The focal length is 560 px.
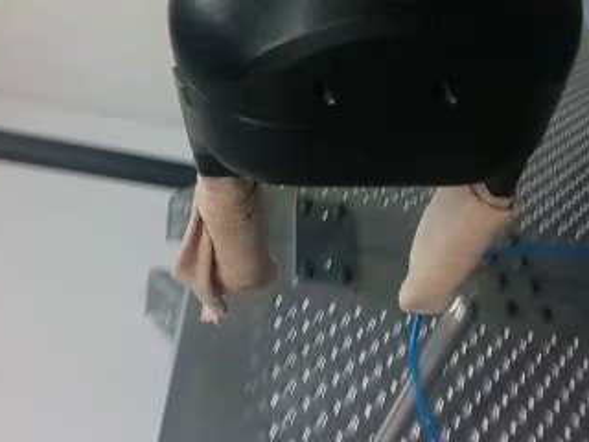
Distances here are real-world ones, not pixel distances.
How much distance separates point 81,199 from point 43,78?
0.605 m

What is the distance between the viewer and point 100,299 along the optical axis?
3.498ft

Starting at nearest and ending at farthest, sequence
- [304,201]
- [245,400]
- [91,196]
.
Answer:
[245,400]
[304,201]
[91,196]

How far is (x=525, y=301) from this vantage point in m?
0.460

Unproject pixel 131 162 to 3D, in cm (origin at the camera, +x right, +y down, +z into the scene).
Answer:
(-15.5, -5.5, 54.2)

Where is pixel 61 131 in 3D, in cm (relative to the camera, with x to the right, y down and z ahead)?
(-67.5, -25.8, 166.0)

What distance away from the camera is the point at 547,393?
0.391 metres

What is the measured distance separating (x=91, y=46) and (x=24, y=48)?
19.4 cm

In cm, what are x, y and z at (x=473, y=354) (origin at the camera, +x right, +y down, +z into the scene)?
(13.2, 9.8, 40.4)

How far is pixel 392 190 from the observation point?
541mm

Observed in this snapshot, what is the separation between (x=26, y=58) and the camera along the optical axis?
163.3 centimetres

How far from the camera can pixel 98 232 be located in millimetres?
1195

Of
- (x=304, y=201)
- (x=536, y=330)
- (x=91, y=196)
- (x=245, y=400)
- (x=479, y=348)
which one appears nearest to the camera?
(x=245, y=400)

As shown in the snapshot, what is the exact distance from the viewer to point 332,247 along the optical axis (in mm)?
455

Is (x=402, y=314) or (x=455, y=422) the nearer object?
(x=455, y=422)

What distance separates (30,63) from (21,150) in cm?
128.4

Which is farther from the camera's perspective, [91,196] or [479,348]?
[91,196]

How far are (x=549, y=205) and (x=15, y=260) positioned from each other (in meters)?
0.966

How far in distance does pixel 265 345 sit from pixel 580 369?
240mm

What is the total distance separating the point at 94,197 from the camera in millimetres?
1277

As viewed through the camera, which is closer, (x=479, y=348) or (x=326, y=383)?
(x=326, y=383)

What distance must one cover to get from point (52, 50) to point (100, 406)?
1.110 m

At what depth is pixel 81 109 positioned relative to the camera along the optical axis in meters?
1.732
